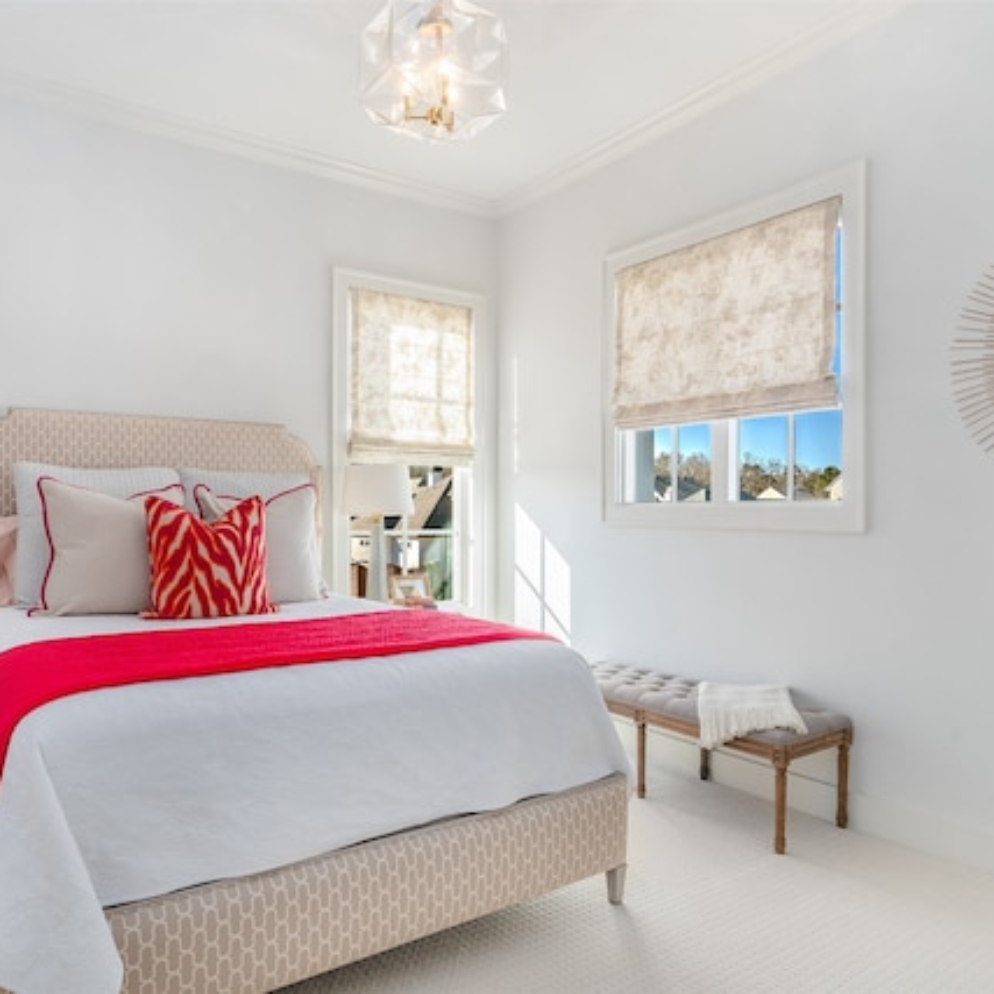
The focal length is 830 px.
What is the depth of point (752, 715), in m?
2.789
